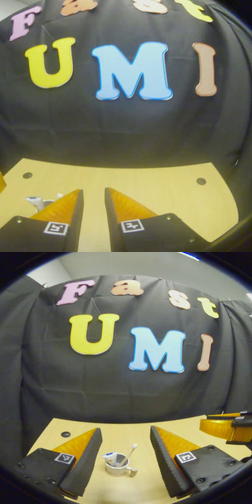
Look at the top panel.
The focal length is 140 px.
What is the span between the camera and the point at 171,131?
655 millimetres

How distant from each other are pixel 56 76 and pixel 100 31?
1.111 feet

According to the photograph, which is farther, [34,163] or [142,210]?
[34,163]

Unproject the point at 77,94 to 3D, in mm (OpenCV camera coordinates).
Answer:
(-228, -175, 593)

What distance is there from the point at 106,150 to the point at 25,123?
53.6 cm

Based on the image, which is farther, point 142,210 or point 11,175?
point 11,175

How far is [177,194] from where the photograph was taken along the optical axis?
18.64 inches

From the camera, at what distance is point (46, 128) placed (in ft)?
2.178

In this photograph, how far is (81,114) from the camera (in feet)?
2.086

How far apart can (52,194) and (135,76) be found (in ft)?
2.258

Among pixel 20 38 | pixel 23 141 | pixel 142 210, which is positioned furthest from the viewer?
pixel 23 141

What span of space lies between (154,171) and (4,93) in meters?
1.045

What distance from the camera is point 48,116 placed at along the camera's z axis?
636 millimetres

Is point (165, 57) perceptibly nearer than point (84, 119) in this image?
Yes

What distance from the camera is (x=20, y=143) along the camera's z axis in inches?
27.42

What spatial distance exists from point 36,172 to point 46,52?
73.8cm

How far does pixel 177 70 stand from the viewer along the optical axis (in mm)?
544

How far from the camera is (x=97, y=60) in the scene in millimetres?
531

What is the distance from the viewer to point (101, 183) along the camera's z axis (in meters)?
0.541

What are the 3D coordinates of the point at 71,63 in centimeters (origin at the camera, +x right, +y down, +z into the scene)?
(-23.7, -34.0, 53.1)

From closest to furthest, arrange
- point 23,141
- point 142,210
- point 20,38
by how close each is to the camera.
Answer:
point 142,210, point 20,38, point 23,141

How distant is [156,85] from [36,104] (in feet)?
2.080

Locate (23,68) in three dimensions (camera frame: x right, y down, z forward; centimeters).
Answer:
(-55.0, -38.3, 52.1)
